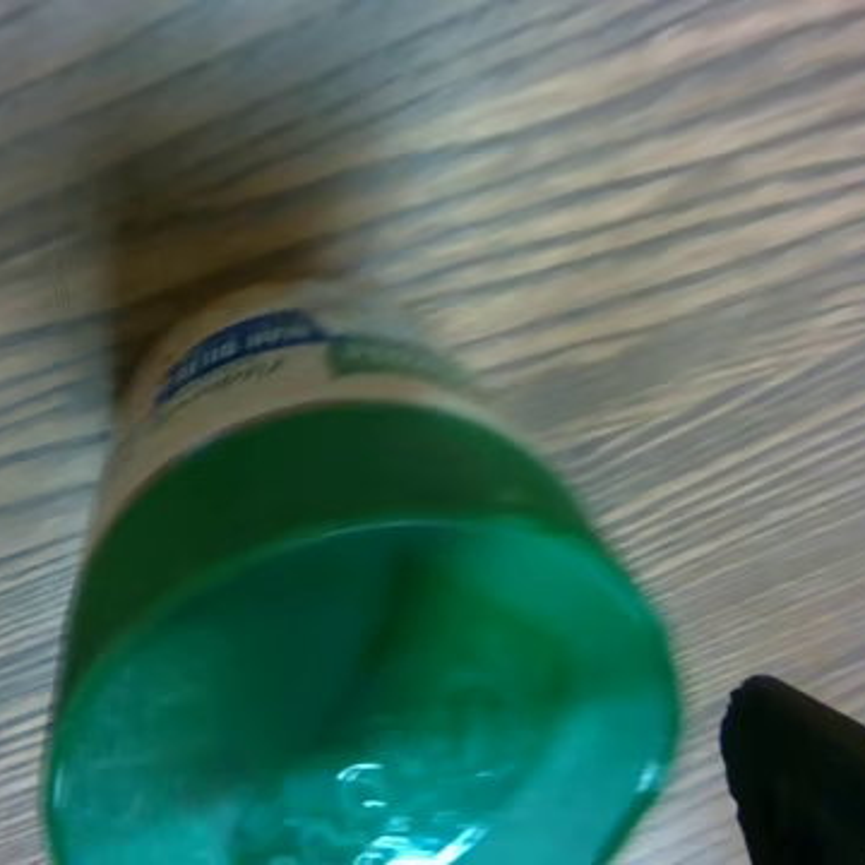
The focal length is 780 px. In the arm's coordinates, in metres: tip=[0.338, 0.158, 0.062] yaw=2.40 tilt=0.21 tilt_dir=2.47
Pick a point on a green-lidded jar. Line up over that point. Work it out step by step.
Green-lidded jar: pixel (361, 601)
Spot straight below the gripper: (351, 715)
Error right in the picture ≈ -0.002 m
Error up in the picture ≈ 0.029 m
Picture right, in the arm's axes = (cos(yaw), sin(yaw)) = (cos(2.40), sin(2.40)) = (-0.737, 0.675)
Picture up, in the arm's axes = (-sin(yaw), cos(yaw)) = (-0.675, -0.737)
Move = error right * picture right + error up * picture up = -0.002 * (-0.737, 0.675) + 0.029 * (-0.675, -0.737) = (-0.018, -0.023) m
Goal = tip + move = (0.338, 0.158) + (-0.018, -0.023) = (0.320, 0.135) m
Length of the move = sqrt((-0.018)^2 + (-0.023)^2) = 0.029 m
Lined up already (within 0.02 m)? 0.029 >= 0.02, so no
